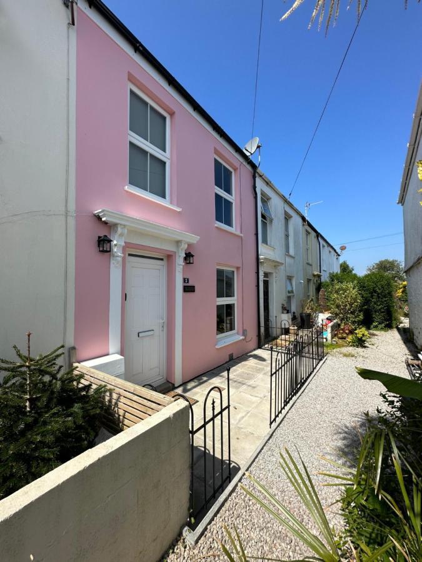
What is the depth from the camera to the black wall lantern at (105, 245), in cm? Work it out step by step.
Opposite edges: (104, 234), (104, 253)
Real size across the line of sight ≈ 29.7 cm
Size in the image = 253 − 234 = 19 px
Focal length ≈ 230 px
Depth = focal length × real size ÷ size in the image = 230 × 29.7 ÷ 19 = 359.5 cm
